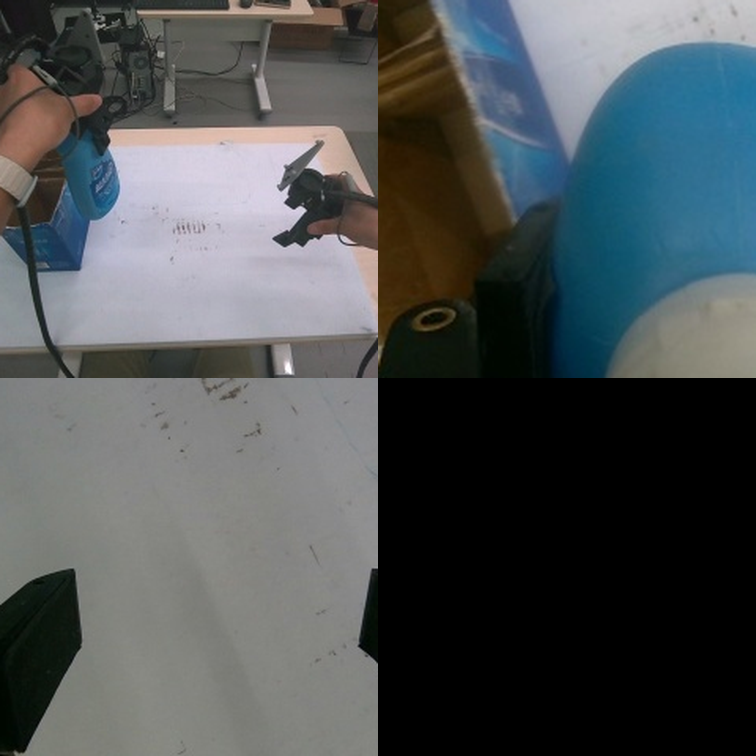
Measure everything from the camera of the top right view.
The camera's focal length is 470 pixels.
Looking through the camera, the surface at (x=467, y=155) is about 42.5 cm away.
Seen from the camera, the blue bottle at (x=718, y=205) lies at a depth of 7.2 cm.
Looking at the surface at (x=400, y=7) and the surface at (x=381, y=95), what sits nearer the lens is the surface at (x=381, y=95).
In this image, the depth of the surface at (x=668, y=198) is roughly 7.5 cm.
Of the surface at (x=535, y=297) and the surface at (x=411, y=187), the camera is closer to the surface at (x=535, y=297).
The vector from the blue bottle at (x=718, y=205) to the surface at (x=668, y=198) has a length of 0.8 cm.
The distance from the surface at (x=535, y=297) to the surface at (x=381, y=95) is 27.4 cm.
